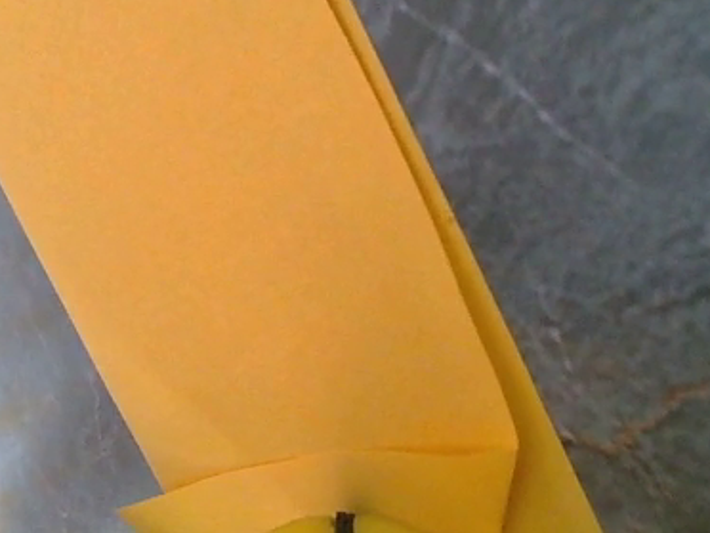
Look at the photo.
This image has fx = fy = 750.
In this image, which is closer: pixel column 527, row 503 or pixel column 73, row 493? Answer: pixel column 527, row 503
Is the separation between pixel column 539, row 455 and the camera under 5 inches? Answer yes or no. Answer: yes
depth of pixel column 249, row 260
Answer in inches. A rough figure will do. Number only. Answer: 4
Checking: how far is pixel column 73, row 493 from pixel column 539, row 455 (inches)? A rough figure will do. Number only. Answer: 7
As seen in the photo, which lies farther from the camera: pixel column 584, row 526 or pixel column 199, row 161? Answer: pixel column 199, row 161
